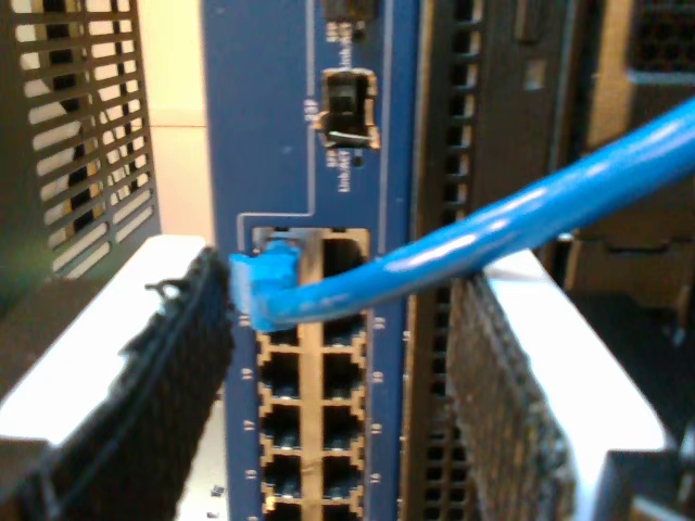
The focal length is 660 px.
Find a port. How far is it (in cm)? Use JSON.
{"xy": [345, 125], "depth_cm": 14.3}
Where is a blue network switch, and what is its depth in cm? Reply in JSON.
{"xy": [312, 78], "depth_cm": 14.0}
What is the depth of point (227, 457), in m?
0.179
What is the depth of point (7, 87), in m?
0.335
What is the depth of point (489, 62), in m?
0.128
